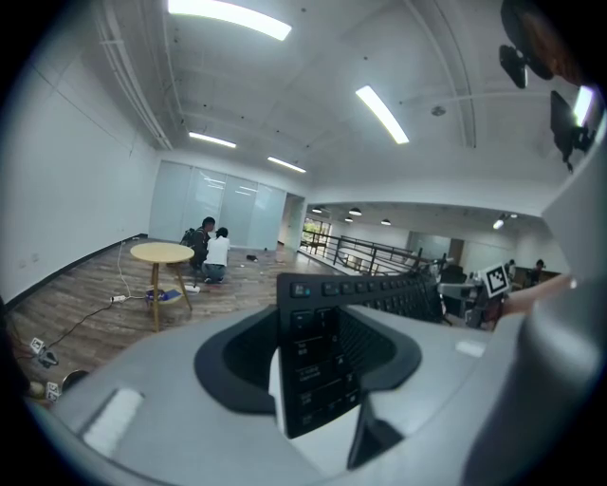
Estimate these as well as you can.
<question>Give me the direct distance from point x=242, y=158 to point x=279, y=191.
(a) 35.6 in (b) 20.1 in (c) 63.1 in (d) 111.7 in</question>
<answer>(c)</answer>
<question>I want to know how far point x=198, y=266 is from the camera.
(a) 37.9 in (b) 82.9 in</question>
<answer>(b)</answer>
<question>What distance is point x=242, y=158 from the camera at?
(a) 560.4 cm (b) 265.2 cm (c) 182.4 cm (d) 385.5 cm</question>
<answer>(d)</answer>
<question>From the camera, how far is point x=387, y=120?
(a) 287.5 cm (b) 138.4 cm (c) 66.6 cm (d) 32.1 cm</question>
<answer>(b)</answer>
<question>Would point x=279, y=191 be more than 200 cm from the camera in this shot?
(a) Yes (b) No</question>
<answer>(a)</answer>
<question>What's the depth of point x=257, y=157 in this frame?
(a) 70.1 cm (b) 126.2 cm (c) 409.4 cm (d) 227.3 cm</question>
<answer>(c)</answer>
